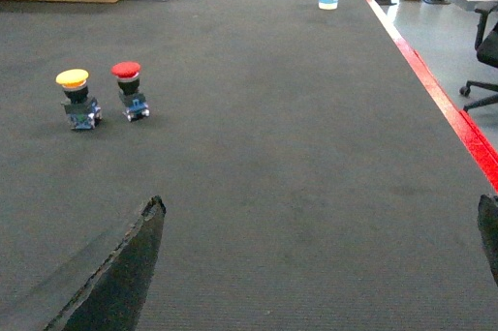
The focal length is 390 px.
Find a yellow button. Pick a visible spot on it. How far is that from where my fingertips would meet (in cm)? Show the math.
Where the fingertips would meet: pixel (318, 213), depth ≈ 10.1 cm
Yellow button: pixel (71, 78), depth ≈ 49.8 cm
Ahead = object depth - fingertip depth = 49.8 - 10.1 = 39.7 cm
Right of the fingertips ≈ -28.2 cm
Down from the fingertips ≈ -8.3 cm
Distance = √(ahead² + right² + down²) = √(39.7² + (-28.2)² + (-8.3)²) = 49.4 cm
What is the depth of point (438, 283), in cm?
33.5
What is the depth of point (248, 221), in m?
0.39
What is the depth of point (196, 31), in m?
0.92
